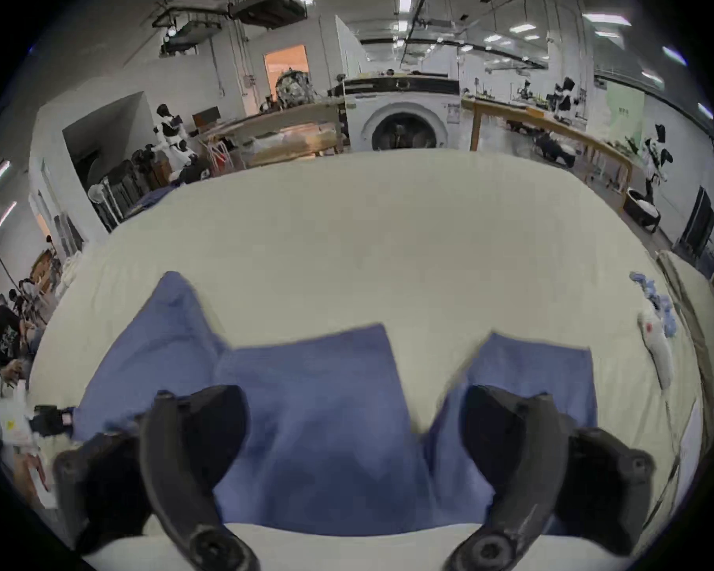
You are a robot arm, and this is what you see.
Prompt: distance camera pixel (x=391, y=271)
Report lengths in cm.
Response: 27.3 cm

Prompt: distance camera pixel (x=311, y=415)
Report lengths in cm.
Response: 16.9 cm

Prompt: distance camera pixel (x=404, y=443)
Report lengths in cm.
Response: 14.3 cm

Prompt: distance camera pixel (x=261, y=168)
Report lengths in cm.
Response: 68.4 cm

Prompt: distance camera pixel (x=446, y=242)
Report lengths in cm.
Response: 29.9 cm

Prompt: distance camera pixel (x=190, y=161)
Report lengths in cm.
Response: 246.6 cm

